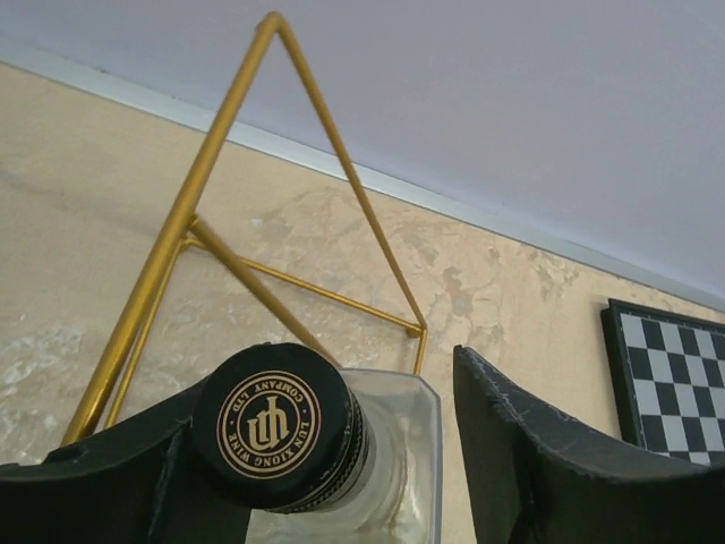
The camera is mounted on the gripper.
ok so the spot at pixel [403, 282] and the spot at pixel [245, 495], which one is further away from the camera in this shot
Reply in plain English. When the spot at pixel [403, 282] and the spot at pixel [245, 495] are compared by camera distance, the farther is the spot at pixel [403, 282].
Does the spot at pixel [381, 54] sit beyond the 180 mm mark from the camera? Return a boolean. true
Is it the spot at pixel [684, 435] or the spot at pixel [229, 426] that's closer to the camera? Reply in plain English. Between the spot at pixel [684, 435] and the spot at pixel [229, 426], the one closer to the camera is the spot at pixel [229, 426].
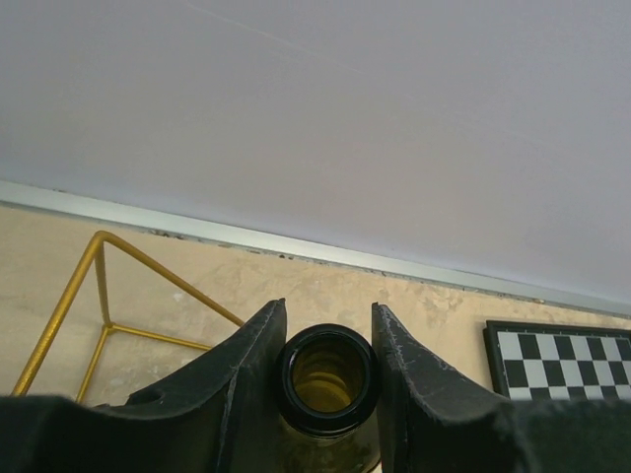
ok so the spot at pixel [315, 307] and the spot at pixel [272, 349], which one is further away from the camera in this shot
Reply in plain English. When the spot at pixel [315, 307] and the spot at pixel [272, 349] are compared by camera distance, the farther is the spot at pixel [315, 307].
Does the spot at pixel [251, 59] sit beyond the 200 mm mark from the camera? Return a boolean. true
Is it the spot at pixel [129, 217] or the spot at pixel [607, 139] that's closer to the camera? Reply in plain English. Between the spot at pixel [129, 217] and the spot at pixel [607, 139], the one closer to the camera is the spot at pixel [607, 139].
